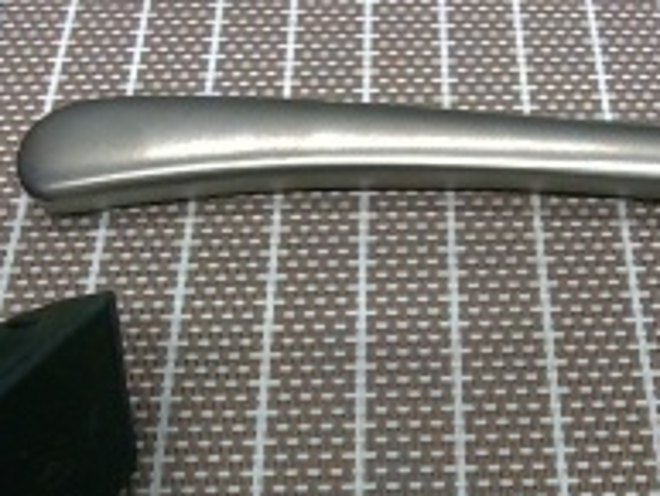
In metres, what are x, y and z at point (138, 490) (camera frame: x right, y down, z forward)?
(-0.024, 0.030, 0.094)

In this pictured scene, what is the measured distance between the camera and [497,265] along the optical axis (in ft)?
0.340

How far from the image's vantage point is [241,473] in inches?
3.68

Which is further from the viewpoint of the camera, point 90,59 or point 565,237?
point 90,59

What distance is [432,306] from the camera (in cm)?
10.2

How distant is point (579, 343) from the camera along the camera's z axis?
0.316 ft

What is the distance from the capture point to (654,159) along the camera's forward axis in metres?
0.103

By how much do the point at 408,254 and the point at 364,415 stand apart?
0.024 meters

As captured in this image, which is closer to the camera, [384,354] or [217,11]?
[384,354]

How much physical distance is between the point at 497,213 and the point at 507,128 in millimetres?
13

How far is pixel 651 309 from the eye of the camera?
9.8cm

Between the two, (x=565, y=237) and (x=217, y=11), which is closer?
(x=565, y=237)

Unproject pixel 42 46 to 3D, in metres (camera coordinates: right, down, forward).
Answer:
(-0.047, -0.033, 0.132)

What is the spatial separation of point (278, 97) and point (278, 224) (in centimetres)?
2.3

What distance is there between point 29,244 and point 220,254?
2.8cm

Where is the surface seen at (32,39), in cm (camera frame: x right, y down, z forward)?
(-4.9, -3.4, 13.3)

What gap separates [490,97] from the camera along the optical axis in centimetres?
11.8

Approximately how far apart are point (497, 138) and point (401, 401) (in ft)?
0.133

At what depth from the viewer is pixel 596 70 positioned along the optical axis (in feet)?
0.390

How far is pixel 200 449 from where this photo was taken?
0.096 m

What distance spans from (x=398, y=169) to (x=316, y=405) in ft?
0.117
